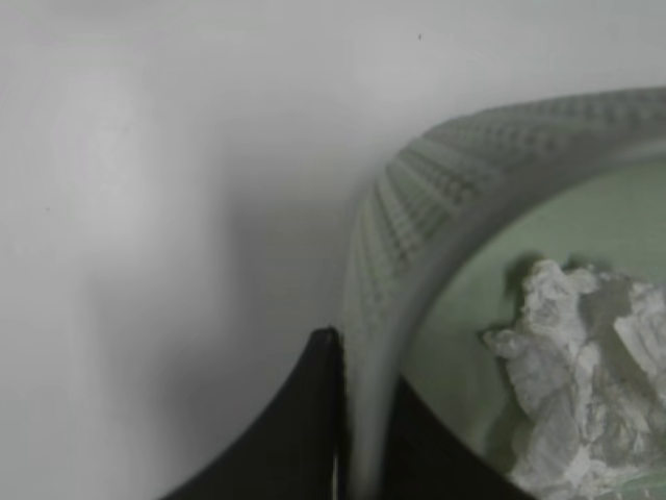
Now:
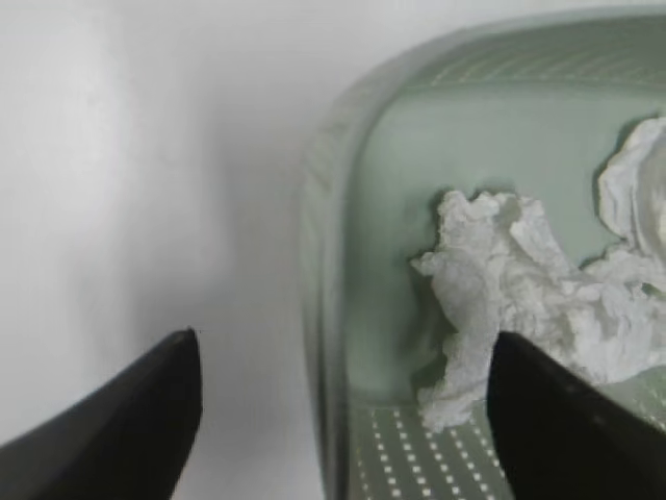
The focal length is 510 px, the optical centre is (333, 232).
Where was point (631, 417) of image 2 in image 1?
on the gripper
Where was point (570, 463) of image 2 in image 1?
on the gripper
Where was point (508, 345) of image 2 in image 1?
on the gripper
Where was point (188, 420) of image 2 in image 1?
on the gripper
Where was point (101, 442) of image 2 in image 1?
on the gripper
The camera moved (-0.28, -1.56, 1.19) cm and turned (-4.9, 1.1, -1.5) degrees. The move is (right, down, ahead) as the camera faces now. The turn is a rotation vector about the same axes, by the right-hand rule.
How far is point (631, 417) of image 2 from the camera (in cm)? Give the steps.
In image 1: it moves with the camera, so can't triangulate
Estimated depth ≈ 8.3 cm
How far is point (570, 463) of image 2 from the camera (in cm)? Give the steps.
In image 1: it moves with the camera, so can't triangulate
Estimated depth ≈ 8.3 cm
